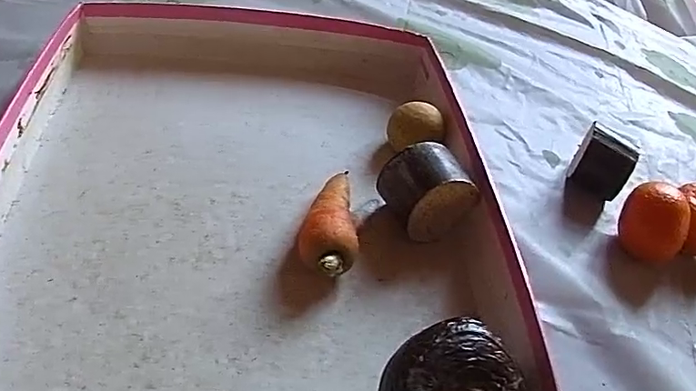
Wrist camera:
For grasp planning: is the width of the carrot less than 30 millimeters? yes
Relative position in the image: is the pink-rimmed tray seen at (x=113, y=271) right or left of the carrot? left
